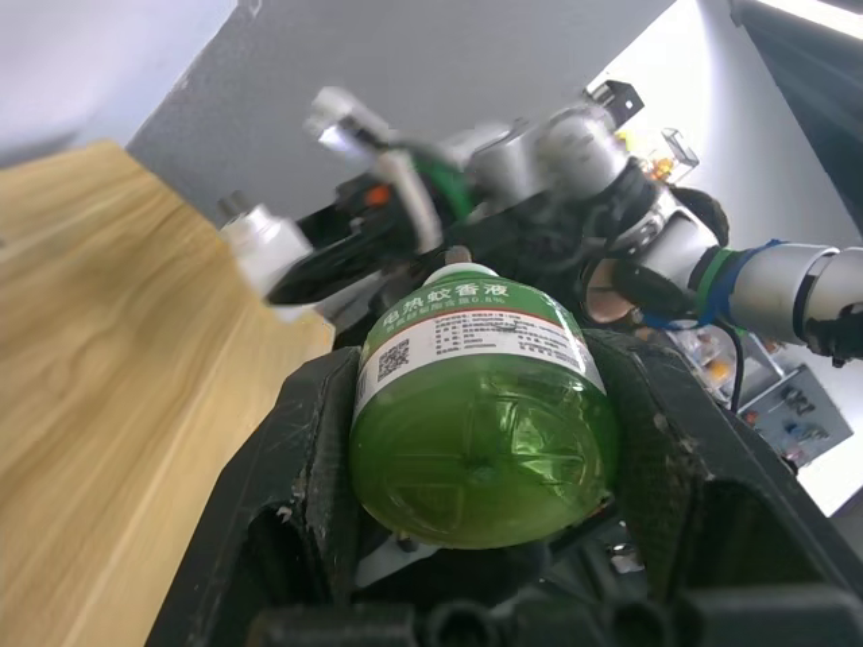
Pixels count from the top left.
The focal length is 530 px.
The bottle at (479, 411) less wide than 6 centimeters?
Yes
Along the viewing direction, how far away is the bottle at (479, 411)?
Roughly 7.1 centimeters from the viewpoint.
